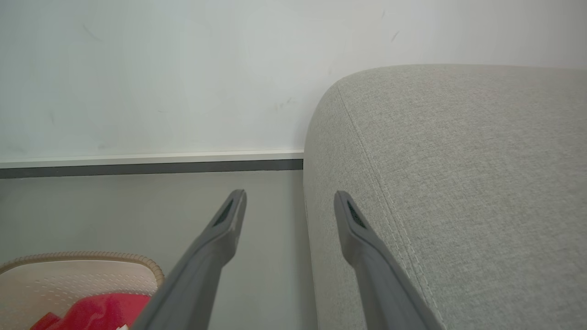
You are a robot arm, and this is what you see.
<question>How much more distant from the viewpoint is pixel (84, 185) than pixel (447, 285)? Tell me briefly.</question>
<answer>Around 47.8 cm, I think.</answer>
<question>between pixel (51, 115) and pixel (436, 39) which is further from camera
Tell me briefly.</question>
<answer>My answer is pixel (51, 115).</answer>
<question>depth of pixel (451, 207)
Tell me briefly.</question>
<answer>Close to 14.9 cm.</answer>
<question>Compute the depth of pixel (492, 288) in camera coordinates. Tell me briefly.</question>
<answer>The depth is 11.3 cm.</answer>
